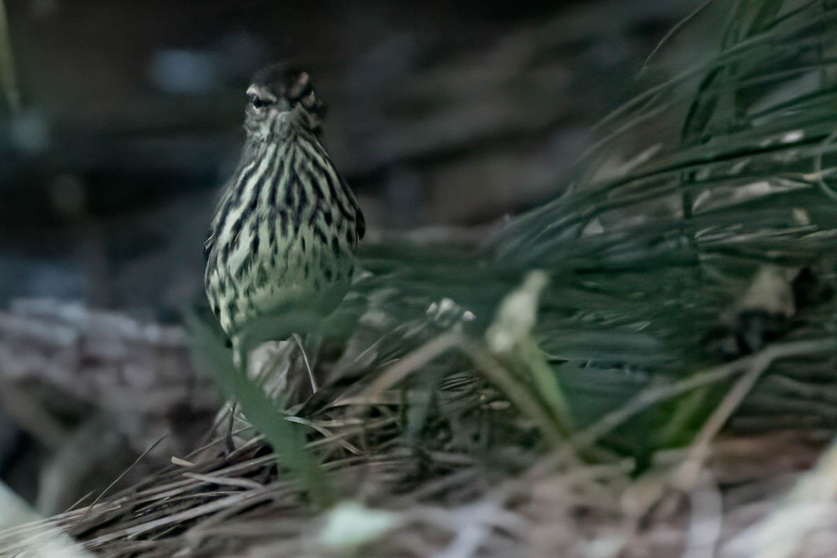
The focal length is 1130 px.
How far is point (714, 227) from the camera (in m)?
0.268
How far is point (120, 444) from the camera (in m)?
0.319
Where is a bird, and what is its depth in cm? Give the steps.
Pixel: (281, 212)
Opposite edges: (286, 337), (293, 68)
Size in the image = √((293 − 286)² + (337 − 68)²) = 269 px
Actual size ≈ 7.5 cm
Depth = focal length × actual size / size in the image = 1130 × 7.5 / 269 = 31.5 cm
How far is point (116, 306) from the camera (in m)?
0.330
